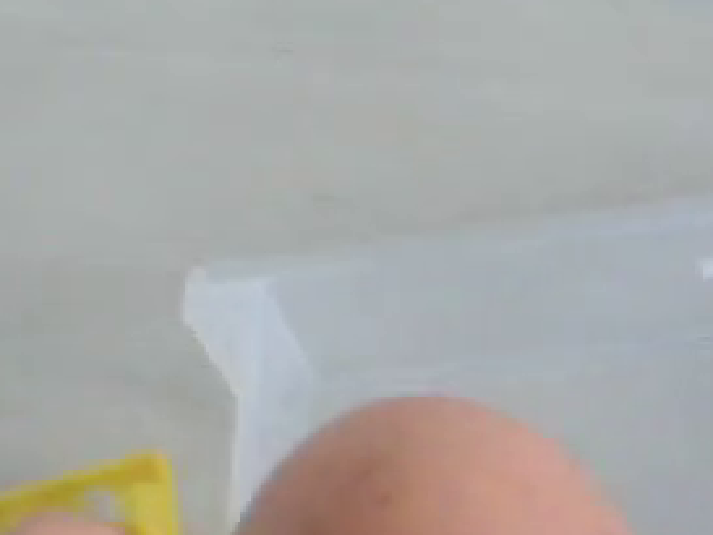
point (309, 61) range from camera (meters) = 0.580
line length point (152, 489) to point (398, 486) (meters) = 0.322
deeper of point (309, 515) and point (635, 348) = point (635, 348)
